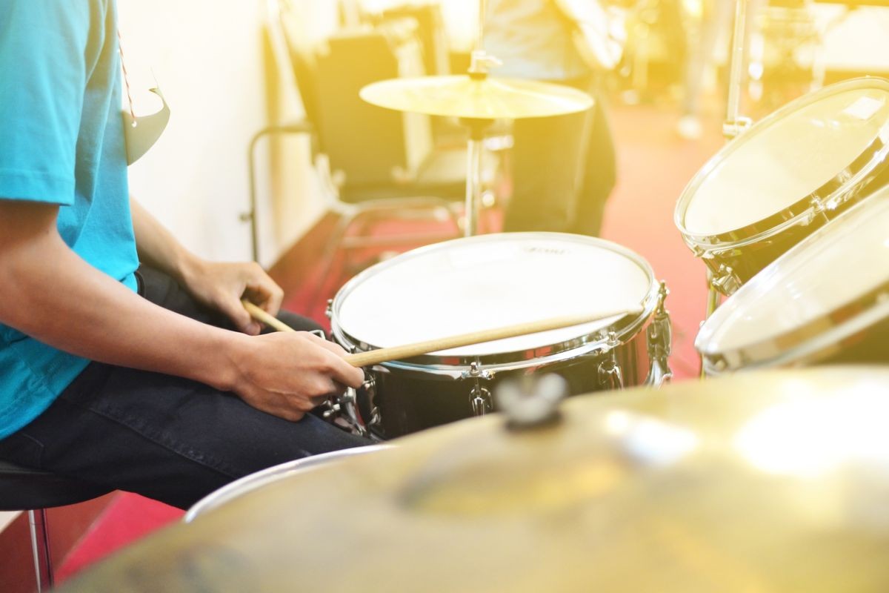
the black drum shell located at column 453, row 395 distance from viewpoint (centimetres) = 123
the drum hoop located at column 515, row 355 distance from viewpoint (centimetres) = 121
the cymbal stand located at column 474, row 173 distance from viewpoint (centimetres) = 186
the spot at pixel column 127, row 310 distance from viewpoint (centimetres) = 111
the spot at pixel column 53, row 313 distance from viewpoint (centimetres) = 108
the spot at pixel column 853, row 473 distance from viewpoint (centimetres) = 79
